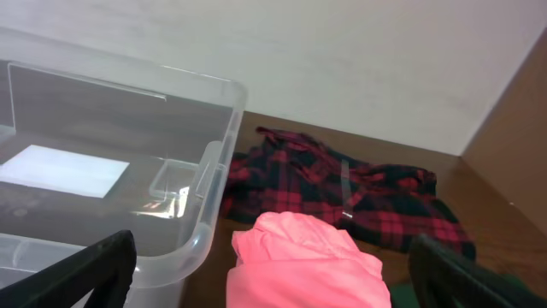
Judging by the image, which way, down or up, should the container seen at column 97, row 103 go to reach the pink garment seen at column 302, row 268? Format: JSON
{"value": "down"}
Getting the container seen at column 97, row 103 to the plaid cloth seen at column 285, row 178 means moving it which way on screen, right or left? Format: JSON
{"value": "right"}
State whether the fingertips appear to the right or left of the pink garment seen at column 302, row 268 in the image. Format: JSON
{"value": "left"}
Answer farther or closer: relative to the camera, which way must the plaid cloth seen at column 285, row 178 move to reach the pink garment seen at column 302, row 268? Format: JSON
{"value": "closer"}
With a forward move of 200 millimetres, do the fingertips end up beyond where they'd be level with the container seen at column 97, row 103? Format: JSON
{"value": false}
Taking the plaid cloth seen at column 285, row 178 as the starting point, is the container seen at column 97, row 103 up or down in the frame? Format: JSON
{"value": "up"}
